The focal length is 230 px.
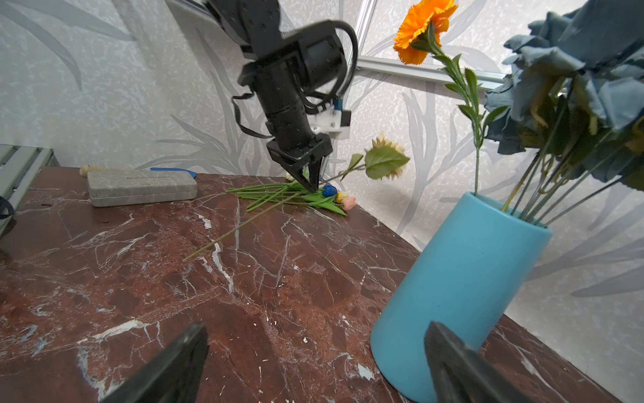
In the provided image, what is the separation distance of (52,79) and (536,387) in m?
0.969

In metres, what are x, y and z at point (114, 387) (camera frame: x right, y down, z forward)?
(-0.171, 0.148, 0.194)

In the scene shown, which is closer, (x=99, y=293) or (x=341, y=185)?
(x=99, y=293)

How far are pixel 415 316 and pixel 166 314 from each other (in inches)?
10.92

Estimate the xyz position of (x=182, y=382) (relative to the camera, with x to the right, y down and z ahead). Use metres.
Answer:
(-0.046, 0.058, 0.079)

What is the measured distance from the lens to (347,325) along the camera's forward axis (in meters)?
0.322

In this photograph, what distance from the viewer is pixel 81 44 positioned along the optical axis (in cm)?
44.5

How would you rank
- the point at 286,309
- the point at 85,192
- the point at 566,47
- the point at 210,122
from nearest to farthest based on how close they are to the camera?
the point at 566,47, the point at 286,309, the point at 85,192, the point at 210,122

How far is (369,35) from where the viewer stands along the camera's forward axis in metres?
0.740

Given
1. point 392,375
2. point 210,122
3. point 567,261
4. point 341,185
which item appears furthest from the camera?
point 341,185

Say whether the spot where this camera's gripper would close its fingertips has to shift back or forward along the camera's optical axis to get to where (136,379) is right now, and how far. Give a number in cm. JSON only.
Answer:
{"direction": "back", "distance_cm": 3.0}

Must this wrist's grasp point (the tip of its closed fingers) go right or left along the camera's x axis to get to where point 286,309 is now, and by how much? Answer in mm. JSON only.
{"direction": "left", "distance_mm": 37}

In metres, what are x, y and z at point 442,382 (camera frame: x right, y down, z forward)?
(0.047, 0.060, 0.082)

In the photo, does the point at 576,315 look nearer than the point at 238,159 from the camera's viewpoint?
Yes

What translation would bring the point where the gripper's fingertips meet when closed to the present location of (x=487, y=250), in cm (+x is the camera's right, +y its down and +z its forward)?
(15.2, -1.2, 10.1)

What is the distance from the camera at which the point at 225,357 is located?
24.0cm

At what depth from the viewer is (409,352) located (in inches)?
9.50

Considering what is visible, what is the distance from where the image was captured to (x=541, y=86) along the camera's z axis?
0.614 ft

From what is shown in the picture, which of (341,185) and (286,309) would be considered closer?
(286,309)

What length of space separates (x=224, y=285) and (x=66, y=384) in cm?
15.6

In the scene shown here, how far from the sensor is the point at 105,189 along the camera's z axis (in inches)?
14.62

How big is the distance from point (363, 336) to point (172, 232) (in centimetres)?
33.4

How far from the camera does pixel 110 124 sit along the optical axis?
519 mm

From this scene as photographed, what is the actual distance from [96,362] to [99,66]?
540 mm

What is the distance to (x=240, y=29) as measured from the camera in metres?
0.242

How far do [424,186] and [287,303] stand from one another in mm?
489

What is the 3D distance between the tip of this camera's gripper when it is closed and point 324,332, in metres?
0.234
